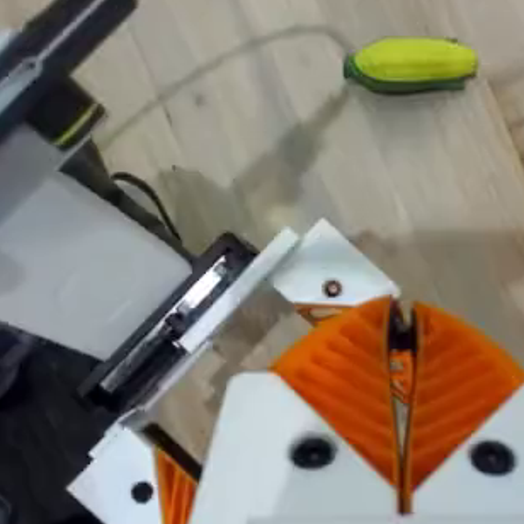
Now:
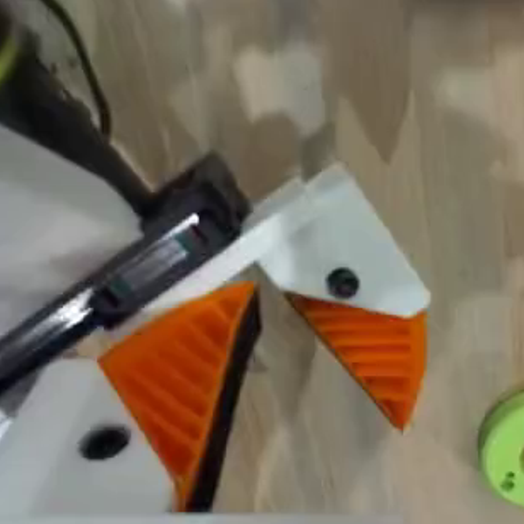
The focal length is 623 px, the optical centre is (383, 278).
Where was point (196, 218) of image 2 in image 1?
[224, 258]
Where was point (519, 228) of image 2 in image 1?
[515, 282]
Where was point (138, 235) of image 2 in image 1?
[190, 272]
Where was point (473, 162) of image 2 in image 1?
[460, 239]
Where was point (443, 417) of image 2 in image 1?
hidden
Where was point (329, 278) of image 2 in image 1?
[323, 290]
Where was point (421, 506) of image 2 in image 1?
out of view
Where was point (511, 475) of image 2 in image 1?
out of view
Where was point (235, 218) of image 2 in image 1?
[253, 261]
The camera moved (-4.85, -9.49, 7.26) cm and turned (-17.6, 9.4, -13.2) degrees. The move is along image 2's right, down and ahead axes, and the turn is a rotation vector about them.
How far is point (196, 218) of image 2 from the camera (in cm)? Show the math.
Match in image 1: (224, 258)
Lens distortion: small
Without the rotation = (224, 258) rotated by (17.6, -9.4, 13.2) degrees = (127, -3)
Shift in y = -3 - 218 = -221 px
Pixels from centre = -3 - 278 = -281 px
Depth = (focal length * move down - pixels from centre * move ahead) / shift = (623 * (-9.49) - (-281) * 7.26) / (-221) = (-5912.27 - (-2040.06)) / (-221) = -3872.21 / (-221) = 17.5 cm
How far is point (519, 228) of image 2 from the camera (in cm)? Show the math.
Match in image 1: (515, 282)
Lens distortion: small
Without the rotation = (515, 282) rotated by (17.6, -9.4, 13.2) degrees = (432, 108)
Shift in y = 108 - 228 = -120 px
Pixels from centre = 108 - 278 = -170 px
Depth = (focal length * move down - pixels from centre * move ahead) / shift = (623 * (-9.49) - (-170) * 7.26) / (-120) = (-5912.27 - (-1234.2)) / (-120) = -4678.07 / (-120) = 39.0 cm
